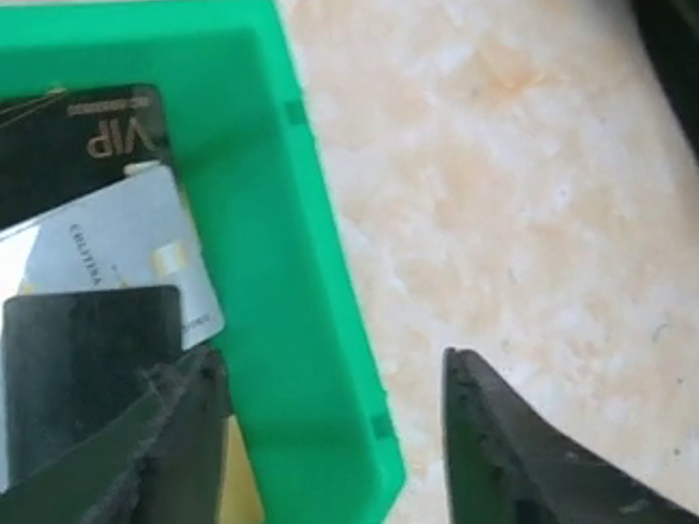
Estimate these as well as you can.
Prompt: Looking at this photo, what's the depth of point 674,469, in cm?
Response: 45.2 cm

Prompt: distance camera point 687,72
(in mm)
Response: 490 mm

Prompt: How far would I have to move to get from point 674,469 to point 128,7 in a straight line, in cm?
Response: 34.6 cm

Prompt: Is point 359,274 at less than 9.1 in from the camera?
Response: no

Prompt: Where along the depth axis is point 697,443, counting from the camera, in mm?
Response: 466 mm

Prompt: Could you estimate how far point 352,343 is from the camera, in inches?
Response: 10.0 in

